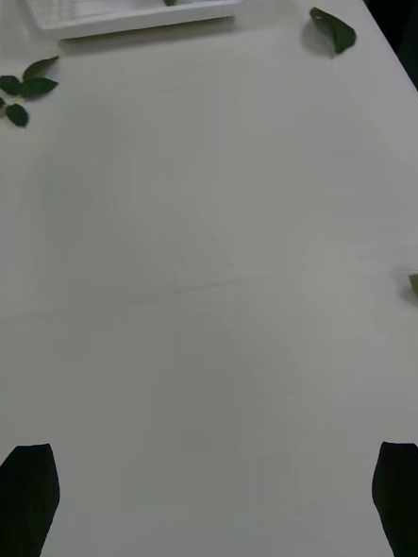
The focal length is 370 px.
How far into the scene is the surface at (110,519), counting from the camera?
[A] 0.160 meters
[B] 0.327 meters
B
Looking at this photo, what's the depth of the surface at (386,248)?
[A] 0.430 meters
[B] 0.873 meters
A
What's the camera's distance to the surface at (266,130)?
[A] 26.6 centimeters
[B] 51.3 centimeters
B
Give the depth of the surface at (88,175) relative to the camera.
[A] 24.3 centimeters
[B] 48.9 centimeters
B
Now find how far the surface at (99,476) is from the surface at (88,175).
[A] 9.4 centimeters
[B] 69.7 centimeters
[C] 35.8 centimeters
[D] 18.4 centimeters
C
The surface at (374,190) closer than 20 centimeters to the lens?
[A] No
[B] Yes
A
